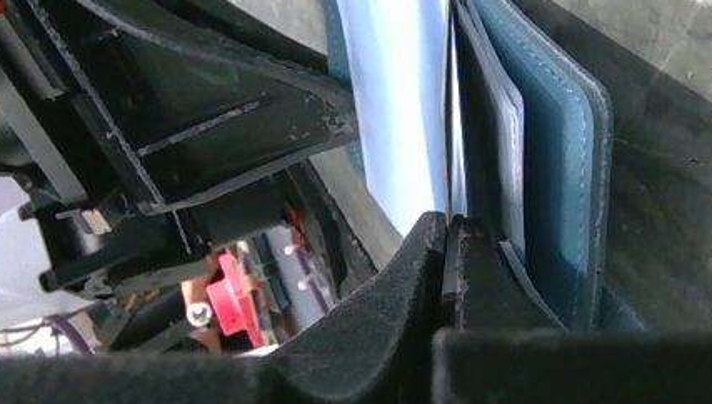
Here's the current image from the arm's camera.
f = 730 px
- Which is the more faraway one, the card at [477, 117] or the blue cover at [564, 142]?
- the card
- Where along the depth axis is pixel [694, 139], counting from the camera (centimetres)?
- 11.0 centimetres
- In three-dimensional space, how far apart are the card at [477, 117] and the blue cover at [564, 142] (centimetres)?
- 2.7 centimetres
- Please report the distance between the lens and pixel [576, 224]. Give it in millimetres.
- 129 millimetres
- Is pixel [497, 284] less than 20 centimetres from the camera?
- yes
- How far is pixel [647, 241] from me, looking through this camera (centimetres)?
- 13.4 centimetres
